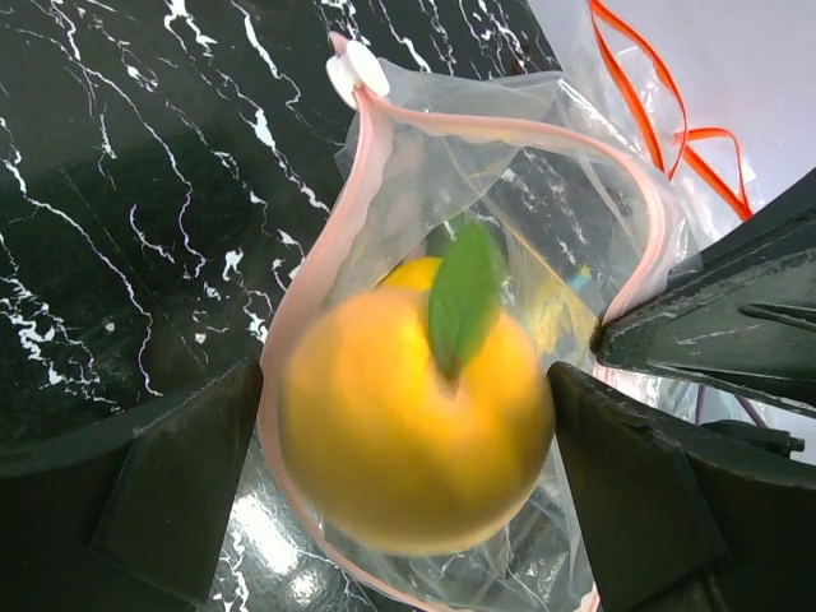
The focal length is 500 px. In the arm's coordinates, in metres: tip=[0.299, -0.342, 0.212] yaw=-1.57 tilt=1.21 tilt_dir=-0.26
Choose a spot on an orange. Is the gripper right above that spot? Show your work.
Orange: pixel (411, 429)
Where the gripper would land: (403, 375)
Error right in the image ≈ -0.013 m
Error up in the image ≈ -0.016 m
Image right, in the arm's axes = (cos(yaw), sin(yaw)) = (cos(-1.57), sin(-1.57)) = (0.001, -1.000)
Image up, in the arm's axes = (-sin(yaw), cos(yaw)) = (1.000, 0.001)
Move = error right × image right + error up × image up = -0.013 × (0.001, -1.000) + (-0.016) × (1.000, 0.001) = (-0.016, 0.013) m
New position = tip + move = (0.299, -0.342) + (-0.016, 0.013) = (0.283, -0.329) m
Distance to move = √((-0.016)² + 0.013²) = 0.021 m
Lined up (within 0.02 m)? 0.021 ≥ 0.02, so no
